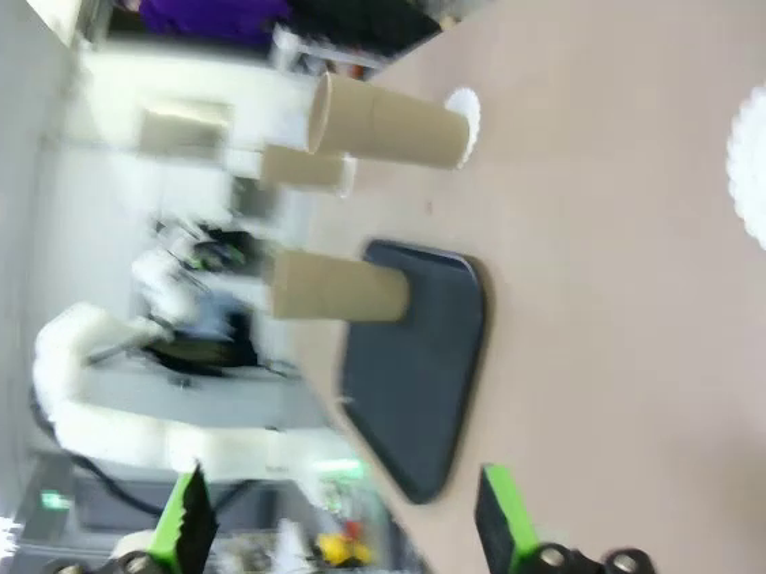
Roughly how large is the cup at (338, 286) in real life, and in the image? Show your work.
Real size: about 16.7 cm
Opposite edges: (270, 283), (408, 290)
Size in pixels = sqrt((408 - 270)^2 + (290 - 283)^2) = 138 px
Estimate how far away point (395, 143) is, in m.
0.458
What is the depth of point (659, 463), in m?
0.246
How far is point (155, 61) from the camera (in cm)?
348.9
